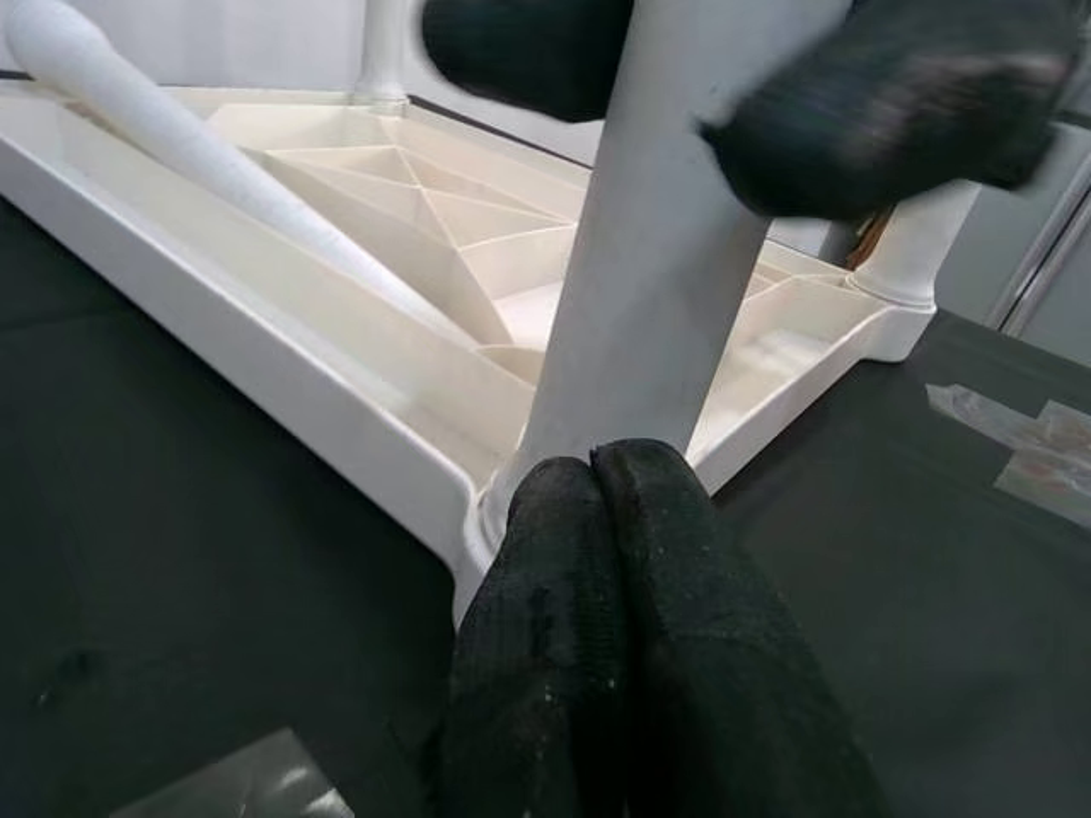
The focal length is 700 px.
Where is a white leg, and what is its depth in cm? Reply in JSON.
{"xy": [669, 246], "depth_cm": 11.8}
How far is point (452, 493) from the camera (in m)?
0.171
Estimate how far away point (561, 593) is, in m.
0.062
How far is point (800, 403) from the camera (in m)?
0.315
